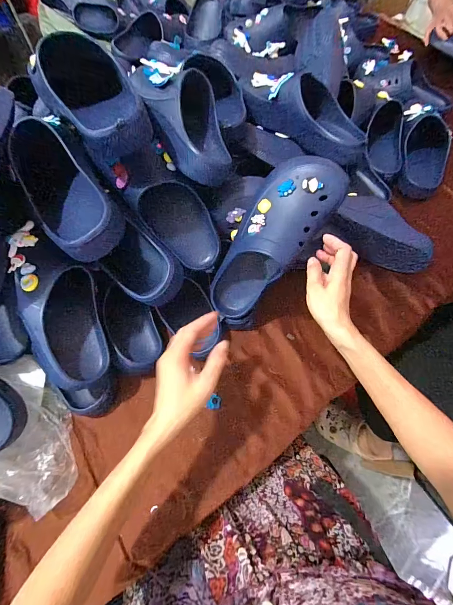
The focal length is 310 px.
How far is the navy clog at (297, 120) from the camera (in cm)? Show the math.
Edges: (239, 80), (365, 150)
Real size ≈ 26.8 cm
Size in the image = √((365 − 239)² + (150 − 80)²) = 144 px
Distance from the camera = focal length × real size ÷ size in the image = 310 × 26.8 ÷ 144 = 57.7 cm
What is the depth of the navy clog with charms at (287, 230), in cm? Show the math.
Edges: (331, 160), (213, 305)
Real size ≈ 29.7 cm
Size in the image = √((331 − 213)² + (305 − 160)²) = 187 px
Distance from the camera = focal length × real size ÷ size in the image = 310 × 29.7 ÷ 187 = 49.2 cm
